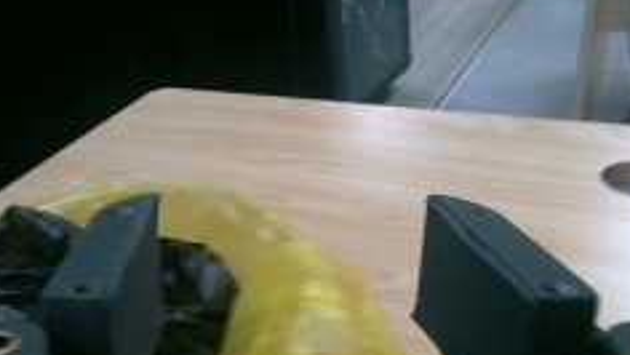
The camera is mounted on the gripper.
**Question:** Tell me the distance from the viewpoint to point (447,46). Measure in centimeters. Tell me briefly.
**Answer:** The camera is 236.5 cm from point (447,46).

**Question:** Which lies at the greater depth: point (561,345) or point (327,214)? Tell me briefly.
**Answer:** point (327,214)

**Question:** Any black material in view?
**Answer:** yes

